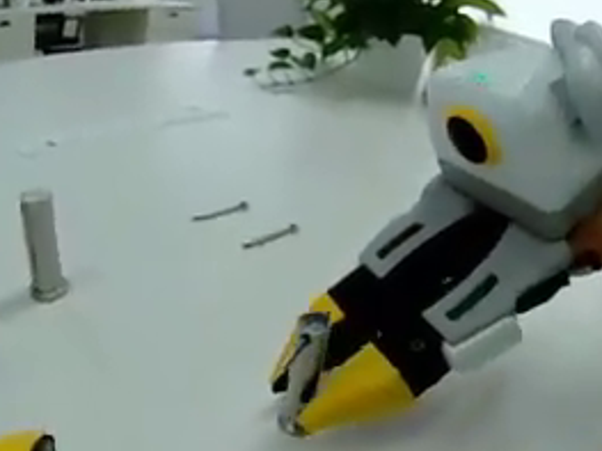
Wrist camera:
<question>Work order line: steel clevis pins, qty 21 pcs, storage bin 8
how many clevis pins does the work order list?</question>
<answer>The work order lists 21 pcs.</answer>
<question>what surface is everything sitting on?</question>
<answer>A smooth white tabletop.</answer>
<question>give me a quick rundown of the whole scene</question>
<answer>A grey, black and yellow gripper on the right has a thick metal pin between its fingers, over a white table. Two thin screws or bolts lie near the middle, and another thick metal pin stands upright on the left. There's a green leafy plant at the back and a bit of something yellow at the bottom-left corner.</answer>
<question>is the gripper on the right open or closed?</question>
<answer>It's closed around a thick metal pin.</answer>
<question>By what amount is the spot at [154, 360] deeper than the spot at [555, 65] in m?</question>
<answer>0.074</answer>
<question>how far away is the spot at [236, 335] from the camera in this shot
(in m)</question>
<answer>0.262</answer>
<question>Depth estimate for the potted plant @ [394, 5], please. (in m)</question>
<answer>0.862</answer>
